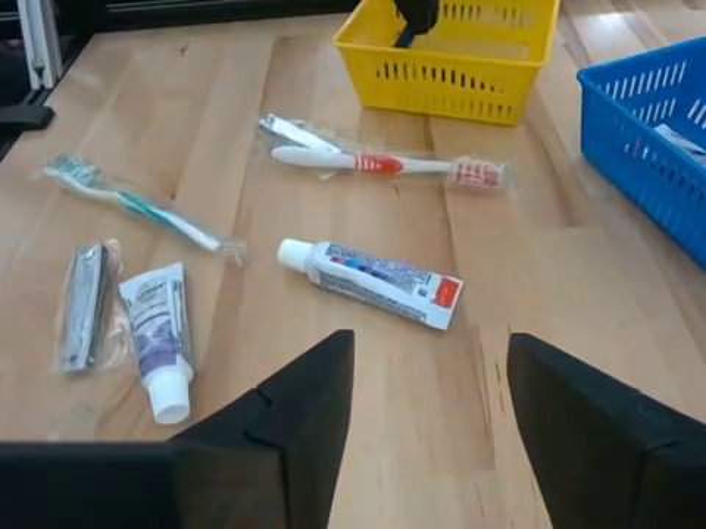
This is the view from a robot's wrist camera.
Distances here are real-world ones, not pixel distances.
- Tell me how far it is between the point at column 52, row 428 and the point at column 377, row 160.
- 23.3 centimeters.
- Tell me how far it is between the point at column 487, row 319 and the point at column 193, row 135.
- 27.3 centimeters.
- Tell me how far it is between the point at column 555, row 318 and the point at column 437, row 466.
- 10.0 centimeters.
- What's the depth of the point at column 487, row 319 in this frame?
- 24.9 centimeters.
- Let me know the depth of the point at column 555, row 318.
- 24.4 centimeters.
